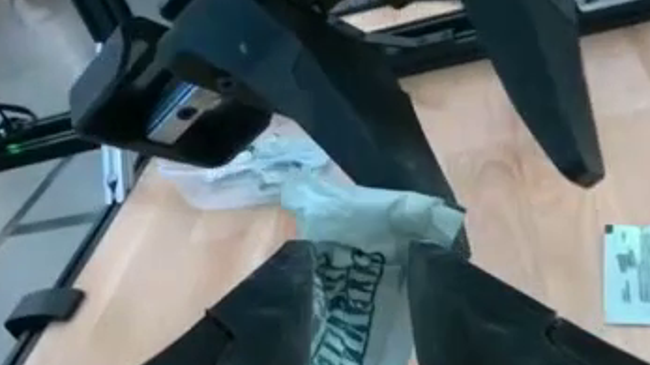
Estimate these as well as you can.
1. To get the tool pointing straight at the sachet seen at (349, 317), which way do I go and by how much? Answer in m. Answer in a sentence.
Shift 0.001 meters to the left and 0.012 meters down.
